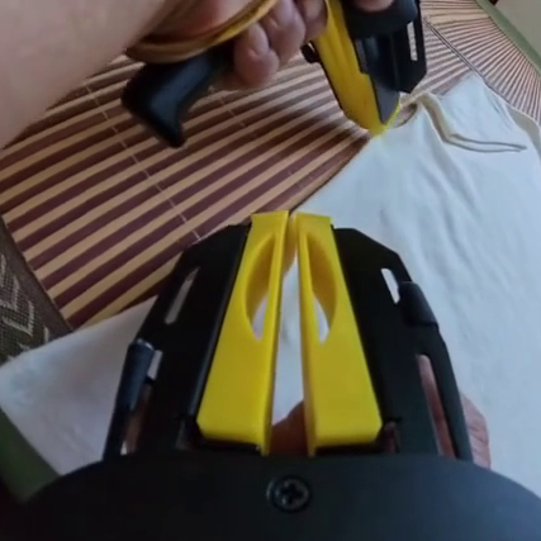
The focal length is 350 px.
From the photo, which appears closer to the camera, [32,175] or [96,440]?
[96,440]

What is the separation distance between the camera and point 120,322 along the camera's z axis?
214mm

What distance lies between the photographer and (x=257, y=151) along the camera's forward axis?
0.313m

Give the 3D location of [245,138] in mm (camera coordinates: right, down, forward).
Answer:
(-24, -121, 313)

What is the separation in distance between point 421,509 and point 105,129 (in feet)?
1.005

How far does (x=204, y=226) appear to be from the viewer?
27.2cm

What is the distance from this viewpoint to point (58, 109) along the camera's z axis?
9.64 inches

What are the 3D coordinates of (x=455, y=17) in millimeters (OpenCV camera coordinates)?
(627, -837, 894)

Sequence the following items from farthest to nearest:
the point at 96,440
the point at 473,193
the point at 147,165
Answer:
the point at 473,193
the point at 147,165
the point at 96,440

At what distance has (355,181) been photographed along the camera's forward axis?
13.02 inches

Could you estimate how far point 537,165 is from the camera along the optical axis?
58.6cm

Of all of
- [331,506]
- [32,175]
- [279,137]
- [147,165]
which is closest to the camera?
[331,506]

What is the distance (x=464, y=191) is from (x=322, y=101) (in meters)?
0.220

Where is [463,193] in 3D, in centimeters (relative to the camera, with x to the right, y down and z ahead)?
(25.0, -9.4, 41.0)

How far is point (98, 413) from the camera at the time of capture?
0.193 metres

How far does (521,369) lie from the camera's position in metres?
0.362

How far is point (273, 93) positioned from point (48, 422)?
1.155 feet

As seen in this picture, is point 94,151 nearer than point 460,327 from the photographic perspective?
Yes

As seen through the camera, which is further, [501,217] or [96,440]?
[501,217]

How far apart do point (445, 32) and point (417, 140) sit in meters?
0.668

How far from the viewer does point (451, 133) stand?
43.5 centimetres

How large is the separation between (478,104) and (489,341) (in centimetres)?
45.4

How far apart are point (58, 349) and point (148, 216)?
116 millimetres
